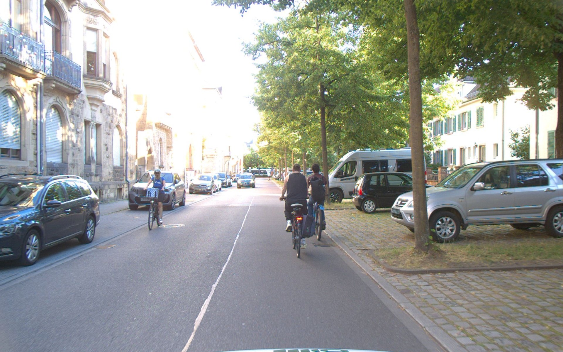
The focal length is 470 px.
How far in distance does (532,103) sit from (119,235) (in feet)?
46.9

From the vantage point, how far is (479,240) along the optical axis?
32.7 ft

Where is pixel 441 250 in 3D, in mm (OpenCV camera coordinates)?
(2630, 1256, 8028)

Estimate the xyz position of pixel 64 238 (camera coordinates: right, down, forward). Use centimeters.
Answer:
(-445, 125, 950)

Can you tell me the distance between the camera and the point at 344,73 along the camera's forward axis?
2167cm

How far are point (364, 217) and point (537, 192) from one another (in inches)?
243

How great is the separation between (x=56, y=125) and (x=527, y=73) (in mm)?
17766

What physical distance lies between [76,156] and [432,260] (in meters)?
16.5

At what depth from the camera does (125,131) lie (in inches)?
1046

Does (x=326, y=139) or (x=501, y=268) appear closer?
(x=501, y=268)

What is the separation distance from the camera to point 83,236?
10.7 metres

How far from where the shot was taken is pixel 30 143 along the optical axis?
1590cm

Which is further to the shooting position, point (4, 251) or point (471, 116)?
point (471, 116)

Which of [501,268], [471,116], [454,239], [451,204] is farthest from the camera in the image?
[471,116]

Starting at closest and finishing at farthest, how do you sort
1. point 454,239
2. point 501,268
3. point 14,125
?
point 501,268, point 454,239, point 14,125

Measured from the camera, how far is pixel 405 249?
8462mm

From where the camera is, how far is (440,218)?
397 inches

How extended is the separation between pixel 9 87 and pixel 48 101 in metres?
2.49

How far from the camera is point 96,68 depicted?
21173 mm

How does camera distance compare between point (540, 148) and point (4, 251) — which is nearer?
point (4, 251)

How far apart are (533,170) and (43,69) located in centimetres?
1571

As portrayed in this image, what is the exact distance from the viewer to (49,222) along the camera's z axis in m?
8.79

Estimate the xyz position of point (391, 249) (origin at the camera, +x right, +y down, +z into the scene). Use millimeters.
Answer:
(1982, 1369, 8882)
